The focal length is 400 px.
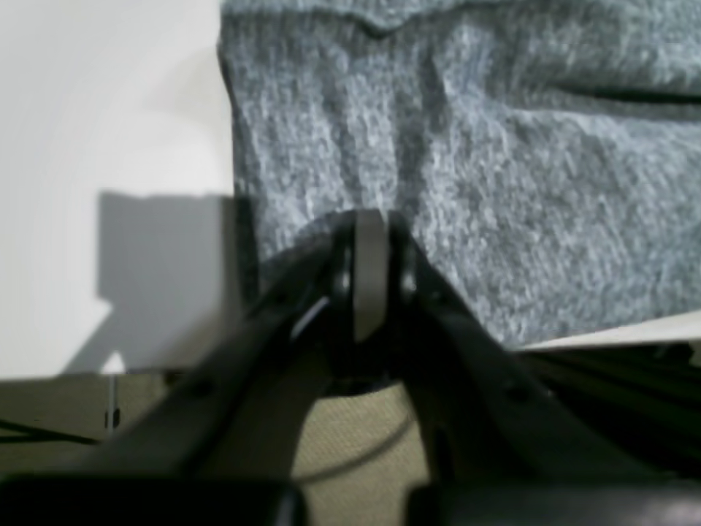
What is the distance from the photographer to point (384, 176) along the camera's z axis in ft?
0.399

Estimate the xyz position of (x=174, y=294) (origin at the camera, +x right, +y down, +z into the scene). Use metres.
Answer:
(-0.050, 0.009, 0.117)

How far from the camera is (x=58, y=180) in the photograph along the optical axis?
0.381ft

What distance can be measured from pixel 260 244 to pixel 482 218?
0.068 metres

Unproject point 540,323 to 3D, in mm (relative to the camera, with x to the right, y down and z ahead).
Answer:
(60, 19, 122)

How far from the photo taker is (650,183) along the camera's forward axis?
117 mm

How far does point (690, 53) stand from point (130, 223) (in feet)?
0.610

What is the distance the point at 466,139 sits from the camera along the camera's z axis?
12.3cm

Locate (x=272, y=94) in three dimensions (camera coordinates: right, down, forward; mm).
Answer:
(-24, -51, 123)

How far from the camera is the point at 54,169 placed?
116mm

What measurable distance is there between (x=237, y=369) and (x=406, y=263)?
0.151 ft

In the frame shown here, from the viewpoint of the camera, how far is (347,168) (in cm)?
12.2

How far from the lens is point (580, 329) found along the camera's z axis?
0.123 meters

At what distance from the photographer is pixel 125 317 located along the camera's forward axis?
116 millimetres

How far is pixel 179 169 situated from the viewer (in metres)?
0.118

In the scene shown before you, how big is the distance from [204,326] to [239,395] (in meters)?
0.059

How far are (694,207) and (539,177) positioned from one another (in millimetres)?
48

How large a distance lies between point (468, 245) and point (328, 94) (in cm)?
6.5
